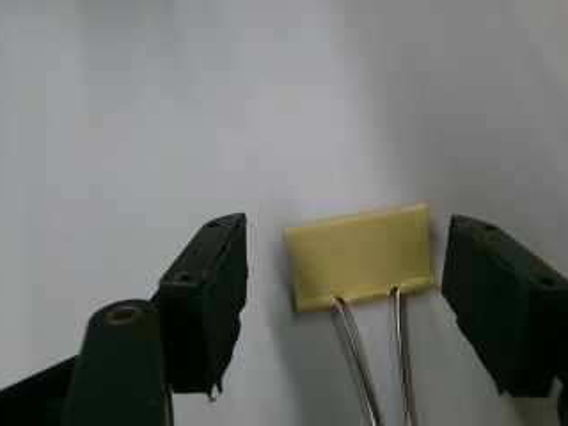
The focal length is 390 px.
### Find the distance between point (118, 325) and the camera. No need to be exact.
6 centimeters.

### What margin of depth does point (465, 107) have over point (323, 341)? No need to be exact.
2 centimeters.

### Estimate how far from the lens point (75, 302) is. No need to be exact.
13 centimeters.

### Is it the case that point (263, 141) is closer to the camera than point (512, 244)? Reply YES or NO.
NO.

### How far does point (118, 164) lie from the point of view of this shot? No need to be exact.
15 centimeters.

### What's the spatial distance between point (118, 325) and point (263, 141)? No need to be exact.
9 centimeters.

